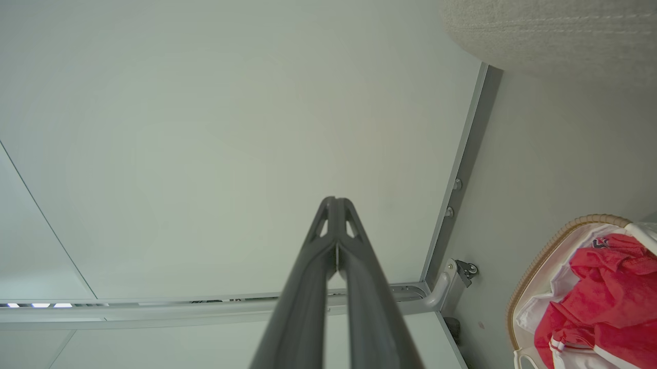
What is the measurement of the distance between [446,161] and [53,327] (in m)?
1.280

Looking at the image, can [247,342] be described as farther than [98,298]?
No

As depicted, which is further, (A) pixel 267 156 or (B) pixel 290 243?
(B) pixel 290 243

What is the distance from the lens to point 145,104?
56.8 centimetres

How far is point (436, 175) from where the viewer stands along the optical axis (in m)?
0.734

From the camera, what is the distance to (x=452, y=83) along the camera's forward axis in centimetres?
61.1

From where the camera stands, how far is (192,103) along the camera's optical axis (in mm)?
582

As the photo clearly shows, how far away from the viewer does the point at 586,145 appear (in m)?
0.428

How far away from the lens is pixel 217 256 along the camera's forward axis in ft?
2.630

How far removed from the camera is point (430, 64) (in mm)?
585

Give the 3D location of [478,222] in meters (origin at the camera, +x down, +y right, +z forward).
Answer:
(0.114, 0.439, 0.726)

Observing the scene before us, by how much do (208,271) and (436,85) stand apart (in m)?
0.879

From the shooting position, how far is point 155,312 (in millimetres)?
776

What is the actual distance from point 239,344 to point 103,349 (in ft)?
1.251

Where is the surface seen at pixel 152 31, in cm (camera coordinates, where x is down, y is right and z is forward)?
(-32.0, -36.6, 50.6)

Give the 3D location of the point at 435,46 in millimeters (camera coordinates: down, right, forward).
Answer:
(-315, 245, 568)

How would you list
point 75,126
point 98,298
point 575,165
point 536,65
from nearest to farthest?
point 536,65
point 575,165
point 75,126
point 98,298

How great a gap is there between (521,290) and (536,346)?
0.086 metres

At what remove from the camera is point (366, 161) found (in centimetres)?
69.4

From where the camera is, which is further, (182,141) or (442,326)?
(442,326)

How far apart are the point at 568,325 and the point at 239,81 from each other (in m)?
0.728

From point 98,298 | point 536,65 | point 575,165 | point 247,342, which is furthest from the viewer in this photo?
point 98,298

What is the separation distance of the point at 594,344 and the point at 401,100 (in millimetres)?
546
